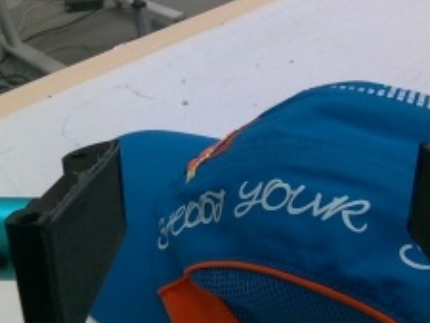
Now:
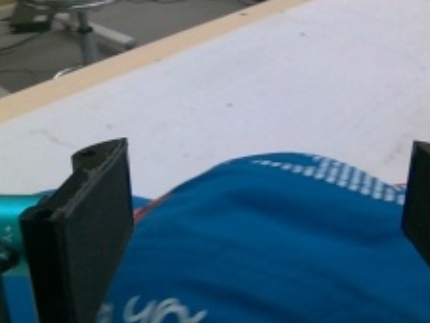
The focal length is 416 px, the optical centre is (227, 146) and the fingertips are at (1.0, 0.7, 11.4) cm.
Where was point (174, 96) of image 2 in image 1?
[240, 55]
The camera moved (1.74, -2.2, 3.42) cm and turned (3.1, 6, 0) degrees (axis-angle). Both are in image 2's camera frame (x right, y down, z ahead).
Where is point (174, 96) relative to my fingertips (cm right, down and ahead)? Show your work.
Match in image 1: (240, 55)
Lens distortion: small
Without the rotation = (240, 55) rotated by (-3.1, -6, 0) degrees = (196, 78)
Parallax in x = 196 − 174 = 22 px
Pixels from centre = 196 − 227 = -31 px
Depth = (focal length × move right − pixels from centre × move ahead) / parallax = (416 × 1.74 − (-31) × 3.42) / 22 = (723.84 − (-106.02)) / 22 = 829.86 / 22 = 37.7 cm
Right of the camera = (x − centre x) × depth / focal length = (174 − 227) × 37.7 / 416 = -4.8 cm
Down from the camera = (y − centre y) × depth / focal length = (96 − 146) × 37.7 / 416 = -4.5 cm
From the fingertips = (right, down, depth) − fingertips = (-4.8, -4.5, 37.7) − (1.0, 0.7, 11.4) = (-5.8, -5.2, 26.3) cm
Between the fingers? no
